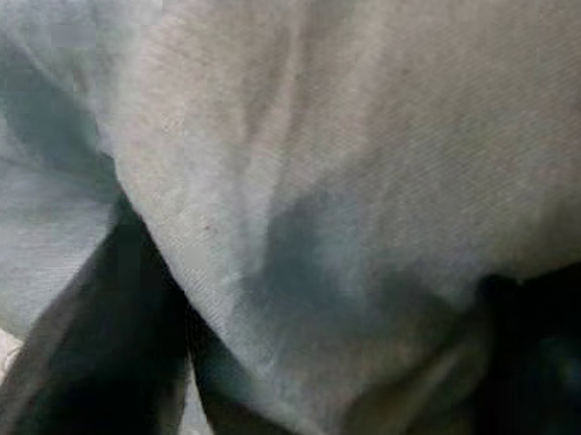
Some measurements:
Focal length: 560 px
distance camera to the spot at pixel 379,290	6 cm
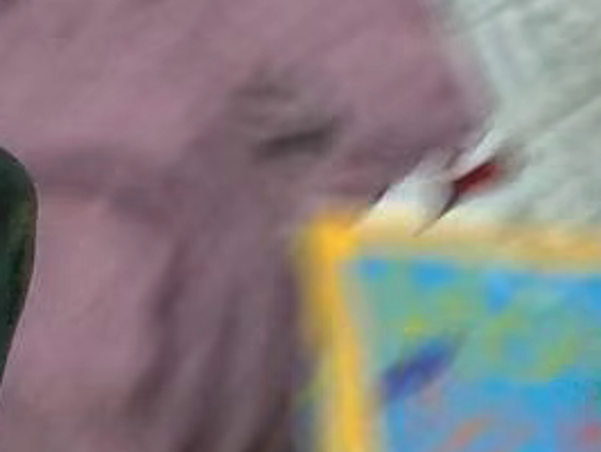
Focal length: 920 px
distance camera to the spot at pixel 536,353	35 cm
